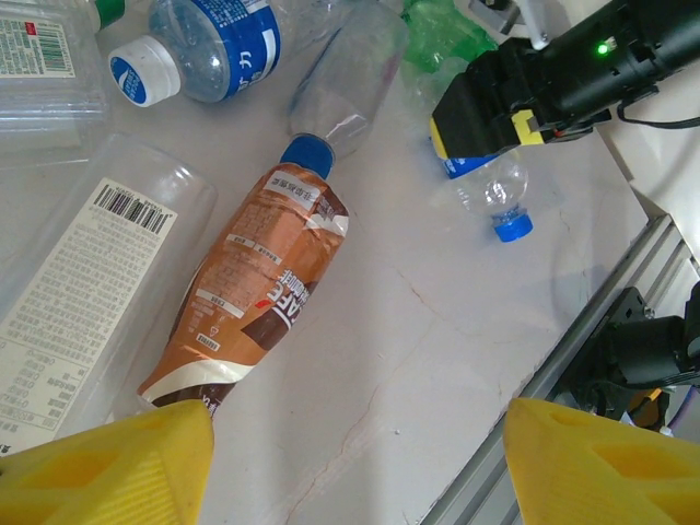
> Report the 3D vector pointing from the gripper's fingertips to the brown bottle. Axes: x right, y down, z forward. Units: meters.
[-0.045, -0.026, 0.109]
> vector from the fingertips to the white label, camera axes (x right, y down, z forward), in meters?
[-0.102, -0.026, 0.070]
